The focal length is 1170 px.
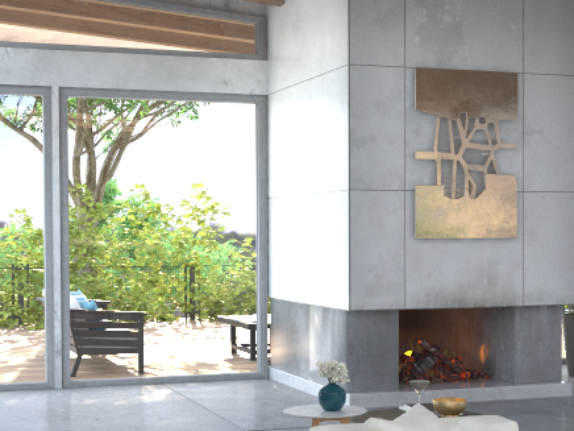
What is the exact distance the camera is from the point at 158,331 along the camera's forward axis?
1078cm

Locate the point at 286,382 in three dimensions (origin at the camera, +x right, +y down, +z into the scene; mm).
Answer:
(-5, 1522, 10563)

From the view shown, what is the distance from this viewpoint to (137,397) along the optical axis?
9818 mm

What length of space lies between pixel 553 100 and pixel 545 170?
583 millimetres

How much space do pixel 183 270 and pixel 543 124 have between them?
3547 mm

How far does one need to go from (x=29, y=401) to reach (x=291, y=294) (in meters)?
2.44

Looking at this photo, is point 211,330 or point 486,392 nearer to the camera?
point 486,392

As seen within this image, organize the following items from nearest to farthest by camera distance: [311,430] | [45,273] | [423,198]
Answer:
[311,430], [423,198], [45,273]

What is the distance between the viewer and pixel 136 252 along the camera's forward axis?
10.7 m

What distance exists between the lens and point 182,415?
8789 mm

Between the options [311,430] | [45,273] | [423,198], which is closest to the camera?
[311,430]

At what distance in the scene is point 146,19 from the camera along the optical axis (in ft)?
35.4

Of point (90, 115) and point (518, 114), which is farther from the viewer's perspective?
point (90, 115)

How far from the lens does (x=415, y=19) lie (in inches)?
366

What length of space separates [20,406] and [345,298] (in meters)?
2.74

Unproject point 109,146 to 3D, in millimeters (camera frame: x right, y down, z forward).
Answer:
(-1599, -615, 10675)

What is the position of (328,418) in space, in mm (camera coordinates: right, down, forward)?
(190, 930, 5311)

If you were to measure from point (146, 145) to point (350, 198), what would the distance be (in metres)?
2.50

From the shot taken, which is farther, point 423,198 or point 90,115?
point 90,115

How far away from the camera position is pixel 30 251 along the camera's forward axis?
10440 mm

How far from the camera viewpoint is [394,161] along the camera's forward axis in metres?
9.22

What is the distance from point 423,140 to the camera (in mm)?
9293

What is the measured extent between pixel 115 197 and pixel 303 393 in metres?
2.50
